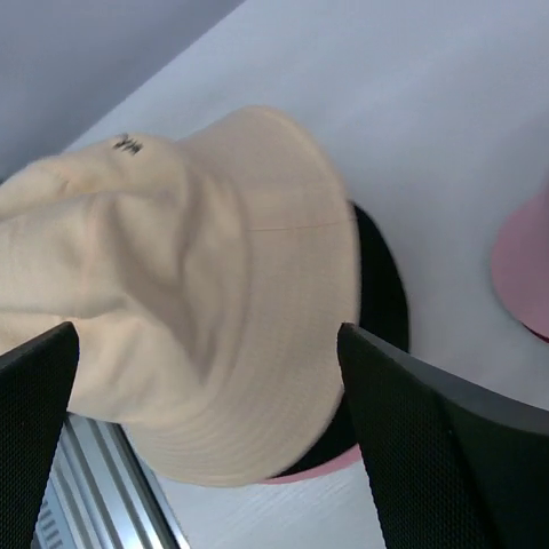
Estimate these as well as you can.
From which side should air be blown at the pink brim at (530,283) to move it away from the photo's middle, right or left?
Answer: left
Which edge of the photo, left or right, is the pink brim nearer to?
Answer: right
